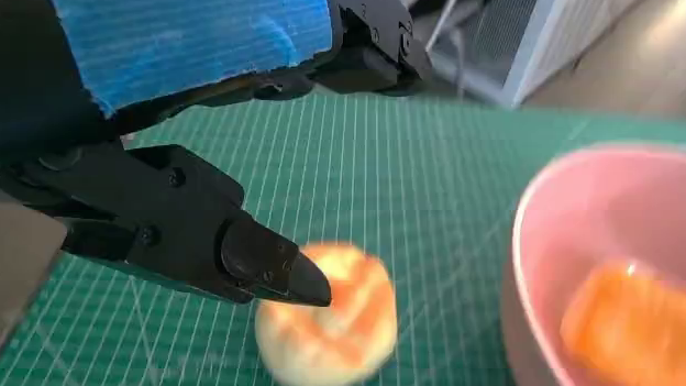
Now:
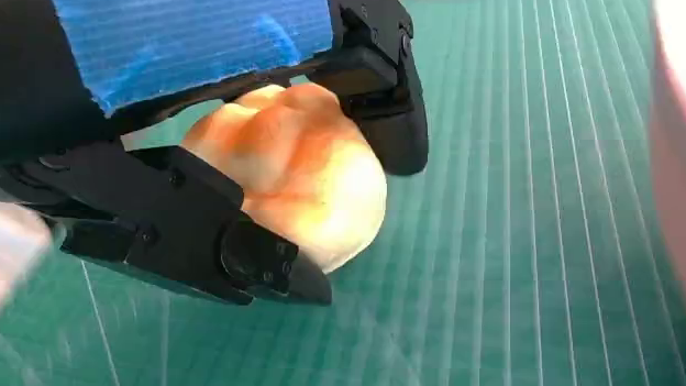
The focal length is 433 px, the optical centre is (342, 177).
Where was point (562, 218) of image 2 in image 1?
[440, 272]
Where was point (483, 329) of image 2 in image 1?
[396, 359]
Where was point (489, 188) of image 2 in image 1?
[392, 248]
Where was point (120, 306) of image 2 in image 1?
[98, 368]
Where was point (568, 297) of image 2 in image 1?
[446, 331]
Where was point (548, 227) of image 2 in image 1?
[432, 279]
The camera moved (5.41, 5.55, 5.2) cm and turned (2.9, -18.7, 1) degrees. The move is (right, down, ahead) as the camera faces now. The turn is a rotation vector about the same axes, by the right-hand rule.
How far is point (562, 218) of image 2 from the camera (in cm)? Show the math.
Match in image 1: (440, 272)
Lens distortion: small
With the camera's turn undone = (440, 272) rotated by (-2.9, 18.7, -1) degrees = (612, 308)
Disparity in y = 308 - 218 = 90 px
Pixels from centre = 308 - 177 = 131 px
Depth = (focal length * move down - pixels from centre * move ahead) / disparity = (433 * 5.55 - 131 * 5.2) / 90 = (2403.15 - 681.2) / 90 = 1721.95 / 90 = 19.1 cm
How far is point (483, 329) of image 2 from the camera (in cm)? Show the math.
Match in image 1: (396, 359)
Lens distortion: small
With the camera's turn undone = (396, 359) rotated by (-2.9, 18.7, -1) degrees = (559, 404)
Disparity in x = 559 - 483 = 76 px
Pixels from centre = 559 - 342 = 217 px
Depth = (focal length * move right - pixels from centre * move ahead) / disparity = (433 * 5.41 - 217 * 5.2) / 76 = (2342.53 - 1128.4) / 76 = 1214.13 / 76 = 16.0 cm
